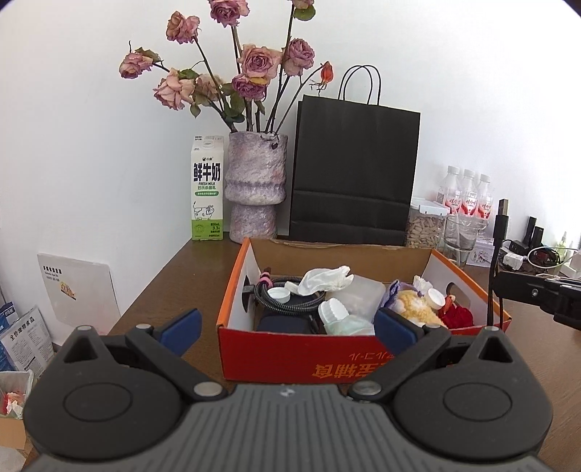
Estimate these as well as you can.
In this image, the depth of the spot at (472, 138) is roughly 584 mm.
The spot at (155, 82) is at a depth of 557 mm.
Along the camera's viewing axis, the spot at (369, 455) is 37 mm out.
The spot at (434, 158) sits 612 mm from the camera.
Measured in 3D, the distance from the spot at (434, 158) to the spot at (472, 138) is 149 mm.
The spot at (369, 455) and the spot at (504, 341) sit about 69 mm from each other.
The camera is separated from the spot at (504, 341) by 69 mm.
Measured from the camera, the spot at (466, 271) is 531 mm away.
